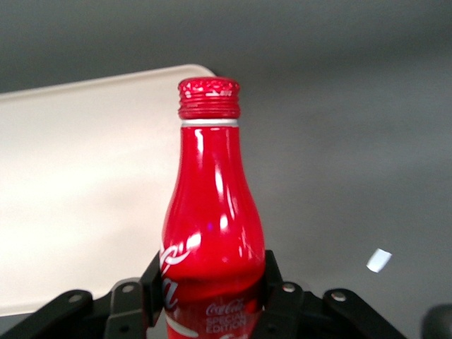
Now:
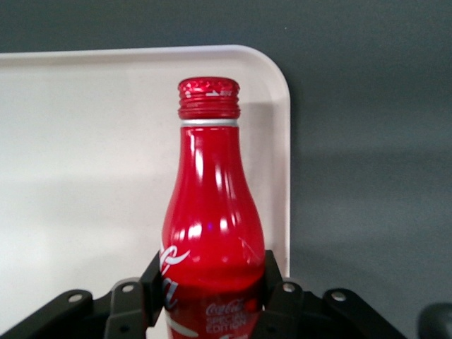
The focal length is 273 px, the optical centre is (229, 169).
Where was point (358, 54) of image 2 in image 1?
[257, 59]
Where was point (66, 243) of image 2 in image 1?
[106, 190]
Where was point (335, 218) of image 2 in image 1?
[256, 155]
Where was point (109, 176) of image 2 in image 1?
[125, 148]
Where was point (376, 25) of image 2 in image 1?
[265, 41]
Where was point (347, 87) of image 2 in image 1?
[253, 79]
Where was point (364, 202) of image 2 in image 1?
[272, 144]
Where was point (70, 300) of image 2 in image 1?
on the gripper
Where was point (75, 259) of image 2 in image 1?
[113, 199]
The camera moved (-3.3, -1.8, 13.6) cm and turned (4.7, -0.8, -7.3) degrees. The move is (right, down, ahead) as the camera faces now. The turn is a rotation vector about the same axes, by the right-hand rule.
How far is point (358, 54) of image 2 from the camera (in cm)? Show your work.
Match in image 1: (257, 59)
Lens distortion: small
With the camera's turn undone = (257, 59) rotated by (-4.7, 0.8, 7.3) degrees = (272, 89)
Shift in x = 272 - 358 = -86 px
Pixels from centre = 272 - 229 = 43 px
Depth = (focal length · move right - pixels from centre · move ahead) / shift = (273 · (-3.3) - 43 · 13.6) / (-86) = (-900.9 - 584.8) / (-86) = -1485.7 / (-86) = 17.3 cm
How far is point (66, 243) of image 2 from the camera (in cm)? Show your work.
Match in image 1: (106, 190)
Lens distortion: small
With the camera's turn undone = (106, 190) rotated by (-4.7, 0.8, 7.3) degrees = (107, 197)
Shift in y = 197 - 243 = -46 px
Pixels from centre = 197 - 169 = 28 px
Depth = (focal length · move down - pixels from centre · move ahead) / shift = (273 · (-1.8) - 28 · 13.6) / (-46) = (-491.4 - 380.8) / (-46) = -872.2 / (-46) = 19.0 cm
